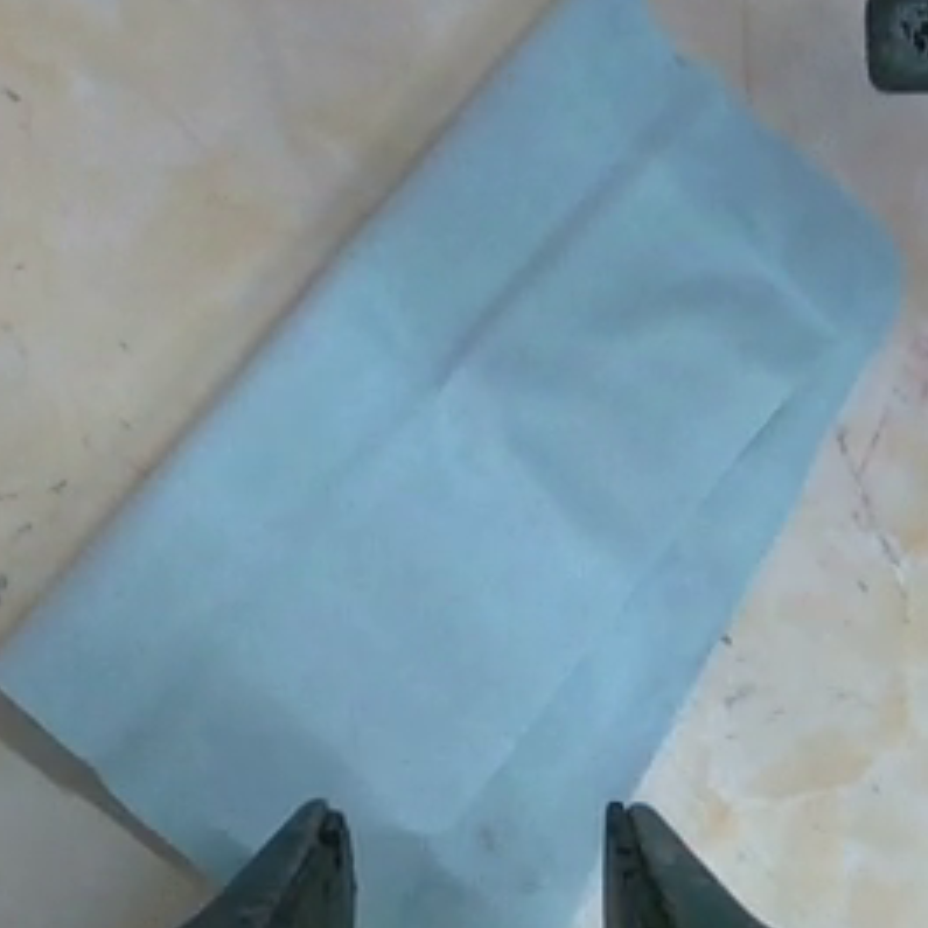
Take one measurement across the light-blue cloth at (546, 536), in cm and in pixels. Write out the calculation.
Physical size ≈ 7.2 cm
Edges: (287, 316), (698, 666)
Apparent size = √((698 - 287)² + (666 - 316)²) = 540 px
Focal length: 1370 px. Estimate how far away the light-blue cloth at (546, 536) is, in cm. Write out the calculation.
Depth = focal length · physical size / apparent size = 1370 · 7.2 / 540 = 18.3 cm
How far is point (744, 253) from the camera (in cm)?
20.4
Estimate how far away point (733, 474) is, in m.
0.196
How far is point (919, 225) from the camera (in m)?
0.217
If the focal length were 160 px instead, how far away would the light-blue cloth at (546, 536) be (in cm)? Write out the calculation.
Depth = focal length · physical size / apparent size = 160 · 7.2 / 540 = 2.1 cm
